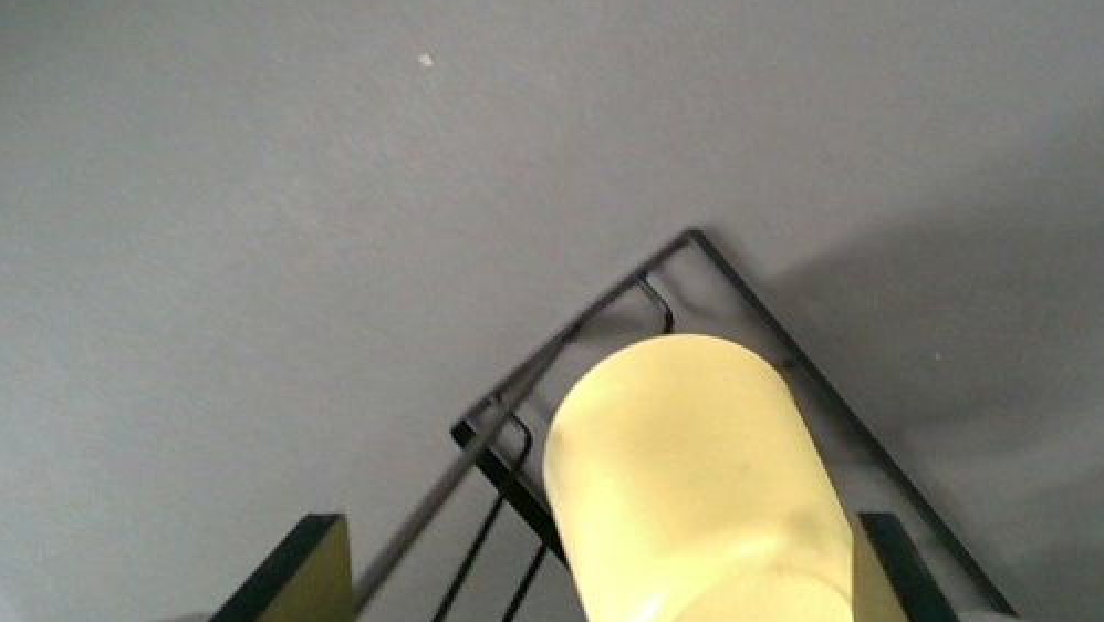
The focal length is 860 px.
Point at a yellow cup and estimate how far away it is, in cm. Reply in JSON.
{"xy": [700, 550], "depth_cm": 17.3}
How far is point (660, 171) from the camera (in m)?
0.306
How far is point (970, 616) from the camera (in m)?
0.323
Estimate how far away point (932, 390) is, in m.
0.306
